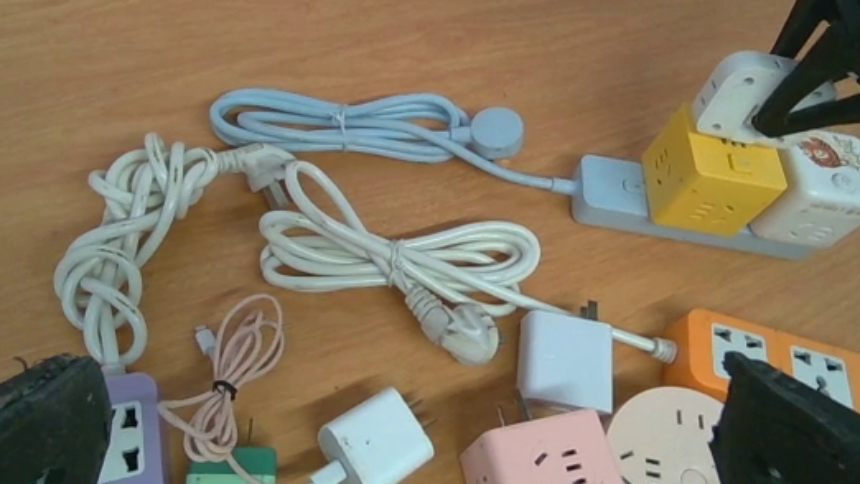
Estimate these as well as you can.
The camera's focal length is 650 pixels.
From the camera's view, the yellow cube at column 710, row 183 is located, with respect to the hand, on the right.
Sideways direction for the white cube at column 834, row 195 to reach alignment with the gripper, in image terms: left.
